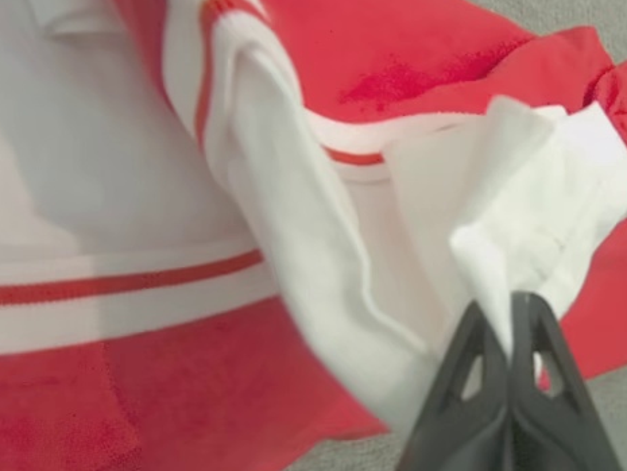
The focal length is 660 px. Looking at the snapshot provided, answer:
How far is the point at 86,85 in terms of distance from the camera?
0.16 m

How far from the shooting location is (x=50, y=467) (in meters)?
0.14

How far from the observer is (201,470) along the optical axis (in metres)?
0.16

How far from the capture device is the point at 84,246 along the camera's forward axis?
158mm

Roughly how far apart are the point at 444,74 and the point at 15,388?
13.8 centimetres

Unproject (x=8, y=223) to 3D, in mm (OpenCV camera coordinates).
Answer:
(-59, -2, 151)

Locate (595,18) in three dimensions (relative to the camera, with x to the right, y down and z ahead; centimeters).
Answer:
(13.5, -10.7, 30.3)

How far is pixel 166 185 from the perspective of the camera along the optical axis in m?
0.17

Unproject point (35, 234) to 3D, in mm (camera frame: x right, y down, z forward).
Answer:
(-55, 0, 153)

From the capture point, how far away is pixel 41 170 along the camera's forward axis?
0.508ft

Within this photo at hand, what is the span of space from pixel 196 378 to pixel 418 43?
111mm

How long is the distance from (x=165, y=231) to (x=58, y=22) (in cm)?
4.9

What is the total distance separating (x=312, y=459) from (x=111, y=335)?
0.228 feet

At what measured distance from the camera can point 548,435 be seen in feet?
0.24

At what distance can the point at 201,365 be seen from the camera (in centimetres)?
16.4

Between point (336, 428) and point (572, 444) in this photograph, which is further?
point (336, 428)

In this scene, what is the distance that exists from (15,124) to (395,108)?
0.291 feet

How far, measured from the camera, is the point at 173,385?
160 mm

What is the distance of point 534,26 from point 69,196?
19.7 centimetres
